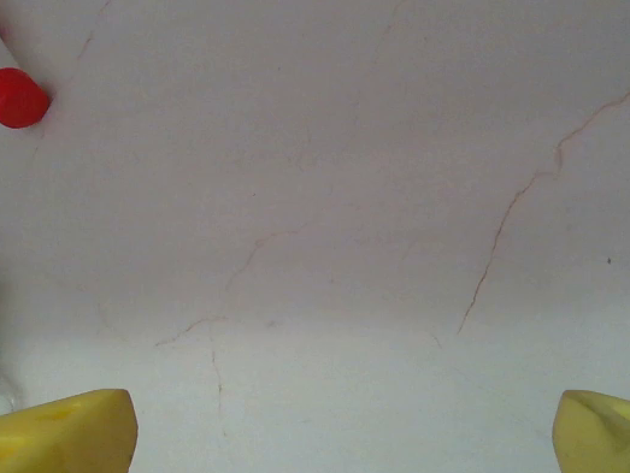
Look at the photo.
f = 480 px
Which is closest to the camera between pixel [109, 271] and the white worktop @ [352, 196]? Answer: The closer one is the white worktop @ [352, 196].
Depth order question: does pixel [531, 442] come after pixel [136, 402] going away from the camera? Answer yes or no. Answer: No.
how much behind pixel [295, 350] is pixel [93, 100] Answer: Roughly 0.055 m farther from the camera.
In the actual world, pixel [93, 100] is how far from the white worktop @ [352, 196]? Answer: Approximately 0.169 m.
Depth reading at pixel [422, 29]? Answer: I'd estimate 0.208 m.
depth from camera for pixel [378, 303] Answer: It's 0.210 m away.
Pixel [531, 442] is how far from pixel [109, 271]? Answer: ~0.228 m
